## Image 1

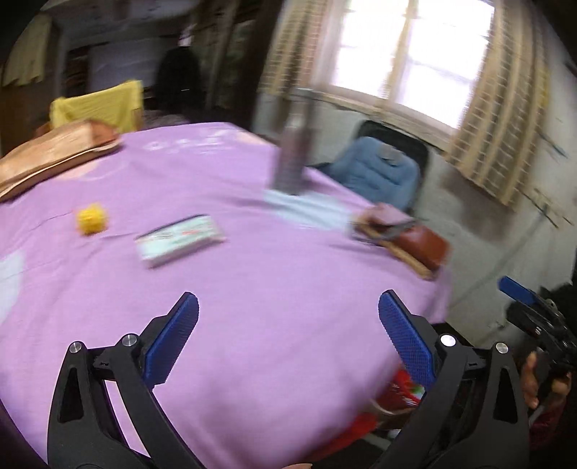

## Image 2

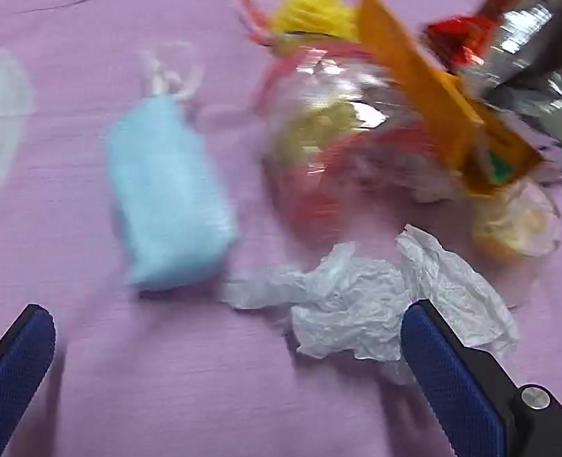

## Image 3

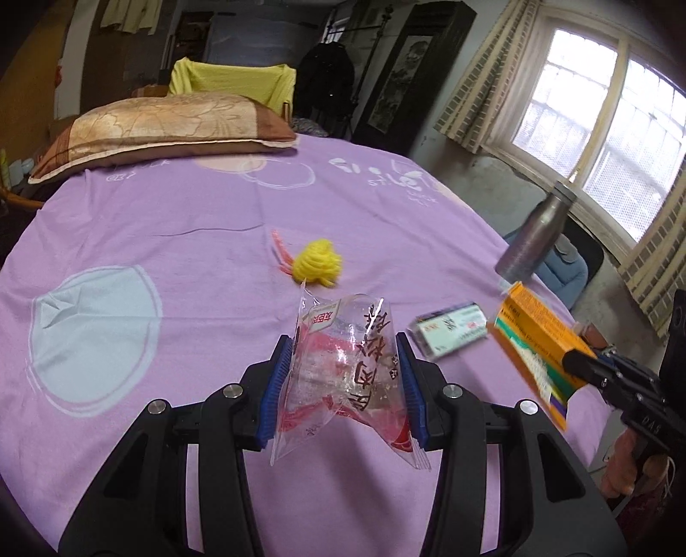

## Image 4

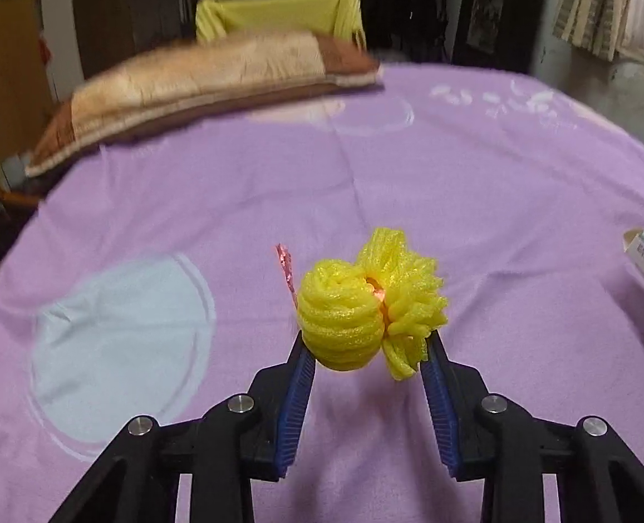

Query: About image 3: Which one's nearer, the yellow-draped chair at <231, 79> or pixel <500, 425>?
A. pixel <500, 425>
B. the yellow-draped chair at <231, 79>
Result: A. pixel <500, 425>
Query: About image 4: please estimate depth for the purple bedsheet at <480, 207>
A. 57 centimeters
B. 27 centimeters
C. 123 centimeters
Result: B. 27 centimeters
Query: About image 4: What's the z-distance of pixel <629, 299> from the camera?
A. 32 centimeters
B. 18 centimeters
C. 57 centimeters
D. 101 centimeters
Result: B. 18 centimeters
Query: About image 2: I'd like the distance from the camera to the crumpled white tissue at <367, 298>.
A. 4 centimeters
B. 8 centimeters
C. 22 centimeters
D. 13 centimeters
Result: D. 13 centimeters
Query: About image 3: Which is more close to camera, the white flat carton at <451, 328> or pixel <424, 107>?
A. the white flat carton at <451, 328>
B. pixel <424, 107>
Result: A. the white flat carton at <451, 328>
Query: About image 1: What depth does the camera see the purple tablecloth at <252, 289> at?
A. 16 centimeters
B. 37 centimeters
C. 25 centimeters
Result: C. 25 centimeters
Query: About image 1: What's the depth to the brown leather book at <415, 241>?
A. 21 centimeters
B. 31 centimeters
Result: B. 31 centimeters
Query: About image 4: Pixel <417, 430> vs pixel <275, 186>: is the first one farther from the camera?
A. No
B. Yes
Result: A. No
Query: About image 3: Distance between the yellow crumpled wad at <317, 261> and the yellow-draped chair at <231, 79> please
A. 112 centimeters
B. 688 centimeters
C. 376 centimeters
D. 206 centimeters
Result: A. 112 centimeters
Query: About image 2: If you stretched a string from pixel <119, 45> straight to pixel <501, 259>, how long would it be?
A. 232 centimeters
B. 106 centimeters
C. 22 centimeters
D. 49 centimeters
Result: C. 22 centimeters
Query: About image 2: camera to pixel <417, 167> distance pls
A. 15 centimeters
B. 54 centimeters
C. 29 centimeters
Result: A. 15 centimeters
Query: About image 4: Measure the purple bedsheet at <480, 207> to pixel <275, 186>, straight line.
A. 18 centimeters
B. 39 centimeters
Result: A. 18 centimeters
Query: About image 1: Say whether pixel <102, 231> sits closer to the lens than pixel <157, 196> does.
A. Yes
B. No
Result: A. Yes
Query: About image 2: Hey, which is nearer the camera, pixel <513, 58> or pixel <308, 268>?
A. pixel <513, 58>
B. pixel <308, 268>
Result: A. pixel <513, 58>
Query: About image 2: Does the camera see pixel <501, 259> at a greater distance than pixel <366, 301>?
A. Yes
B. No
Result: A. Yes
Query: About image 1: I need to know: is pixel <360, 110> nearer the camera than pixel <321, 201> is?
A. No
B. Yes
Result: A. No
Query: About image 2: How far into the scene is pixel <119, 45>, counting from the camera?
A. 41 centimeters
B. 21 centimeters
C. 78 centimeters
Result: B. 21 centimeters
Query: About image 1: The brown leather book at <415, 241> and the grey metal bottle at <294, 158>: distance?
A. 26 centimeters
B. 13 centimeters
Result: A. 26 centimeters
